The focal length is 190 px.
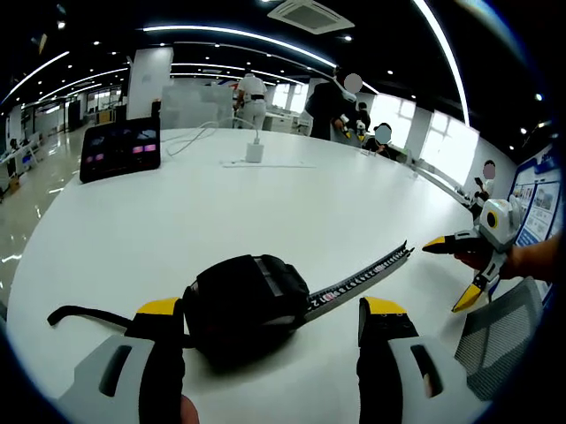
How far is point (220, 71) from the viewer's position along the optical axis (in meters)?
4.368

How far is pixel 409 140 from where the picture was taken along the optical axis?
12.562ft

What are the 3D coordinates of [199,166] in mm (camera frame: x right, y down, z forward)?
(-191, -118, 414)

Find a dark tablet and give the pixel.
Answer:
(120, 149)

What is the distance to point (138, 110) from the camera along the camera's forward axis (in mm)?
2308

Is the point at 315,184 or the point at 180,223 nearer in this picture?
the point at 180,223

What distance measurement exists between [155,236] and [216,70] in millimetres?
6404

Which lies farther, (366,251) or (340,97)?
(340,97)

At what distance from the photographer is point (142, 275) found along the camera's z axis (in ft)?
0.497

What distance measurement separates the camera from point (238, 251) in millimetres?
218

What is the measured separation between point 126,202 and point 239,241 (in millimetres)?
214

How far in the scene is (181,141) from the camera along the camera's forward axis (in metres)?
0.594

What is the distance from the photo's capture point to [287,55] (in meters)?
3.446

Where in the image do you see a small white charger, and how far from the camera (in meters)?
(254, 152), 0.475 meters

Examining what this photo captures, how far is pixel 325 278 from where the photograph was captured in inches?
8.16

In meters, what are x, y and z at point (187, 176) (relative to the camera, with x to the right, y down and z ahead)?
(-0.192, -0.083, 0.359)

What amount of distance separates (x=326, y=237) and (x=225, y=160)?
0.350m

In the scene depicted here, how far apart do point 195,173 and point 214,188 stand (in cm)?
8.6
